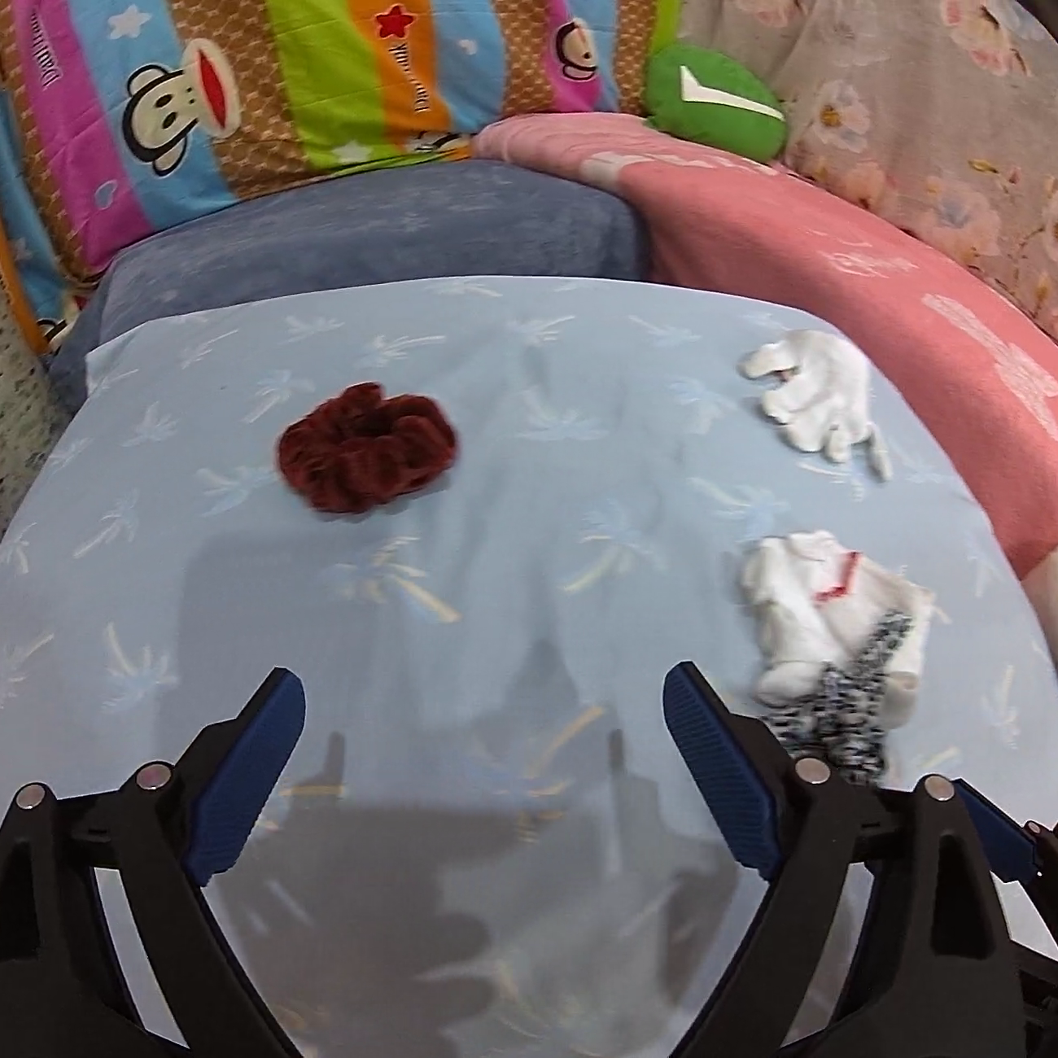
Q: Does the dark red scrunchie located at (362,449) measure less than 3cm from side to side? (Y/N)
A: N
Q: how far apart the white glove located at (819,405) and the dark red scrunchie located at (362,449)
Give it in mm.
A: 262
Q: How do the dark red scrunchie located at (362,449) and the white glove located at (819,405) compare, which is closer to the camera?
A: dark red scrunchie
